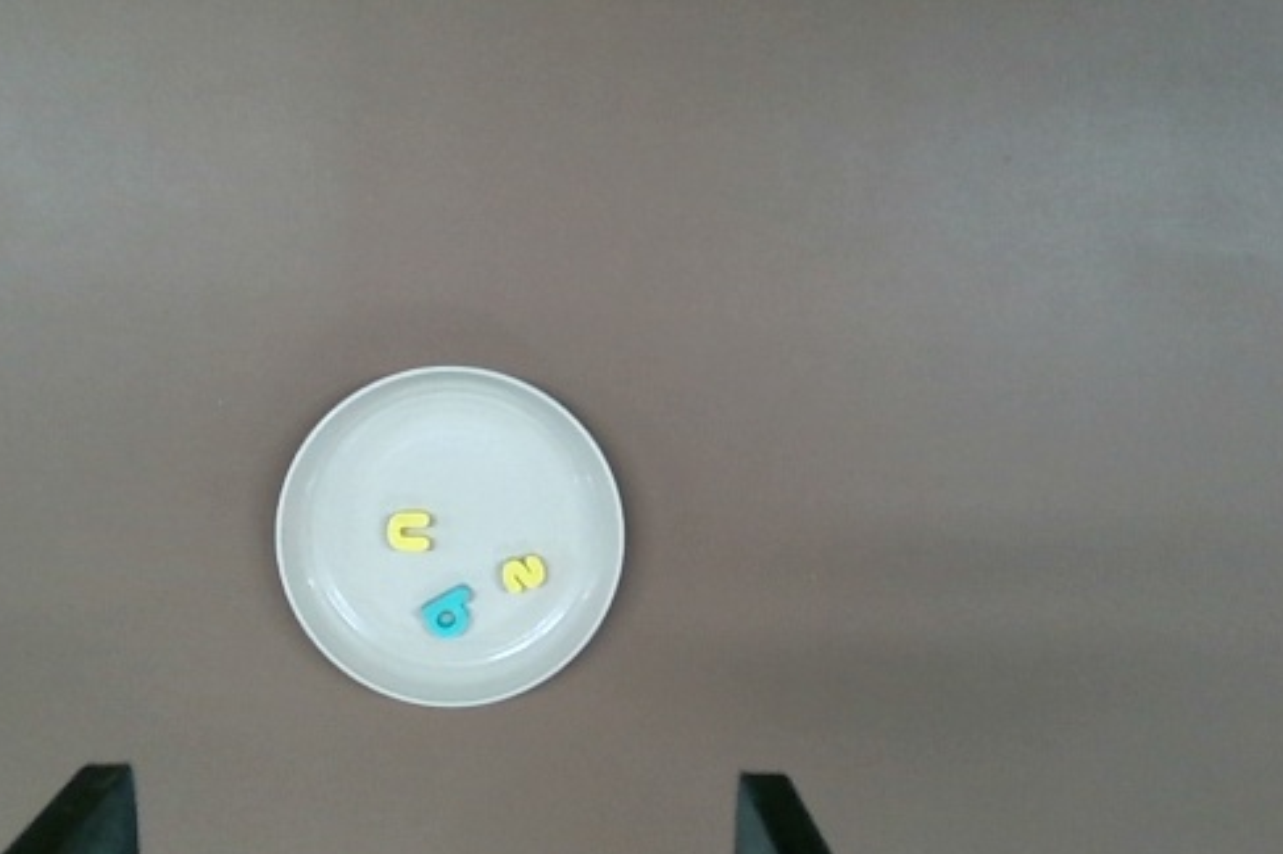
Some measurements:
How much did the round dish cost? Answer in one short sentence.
I can't tell the dish's price from a photo.
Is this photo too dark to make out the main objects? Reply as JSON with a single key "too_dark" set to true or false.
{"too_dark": false}
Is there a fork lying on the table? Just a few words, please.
No, there's no fork.
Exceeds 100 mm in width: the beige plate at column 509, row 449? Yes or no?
yes
